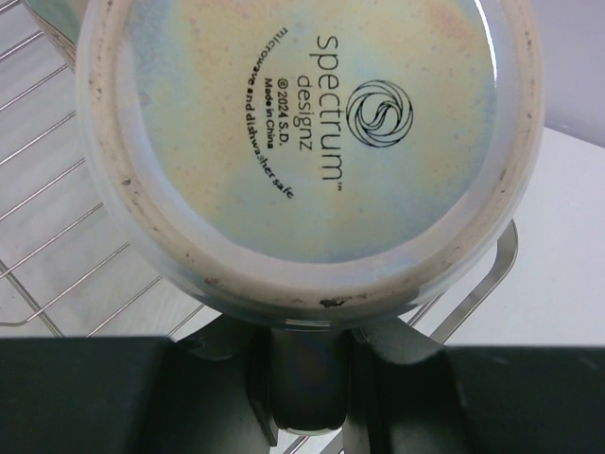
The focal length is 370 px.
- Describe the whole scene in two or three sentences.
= The underside of a glazed ceramic piece, probably a mug, fills the upper middle of the view, with a swirl logo and dark printed text on its base. Dark gripper jaws reach in from the bottom edge. Behind it are a metal wire rack and a plain white surface.
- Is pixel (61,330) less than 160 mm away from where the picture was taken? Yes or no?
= No
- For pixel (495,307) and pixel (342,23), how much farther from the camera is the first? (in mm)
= 199
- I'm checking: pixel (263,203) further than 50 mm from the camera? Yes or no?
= Yes
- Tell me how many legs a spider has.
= Eight legs
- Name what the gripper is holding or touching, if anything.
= A ceramic mug, apparently by its handle
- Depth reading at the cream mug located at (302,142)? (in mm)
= 71
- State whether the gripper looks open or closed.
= Partly open
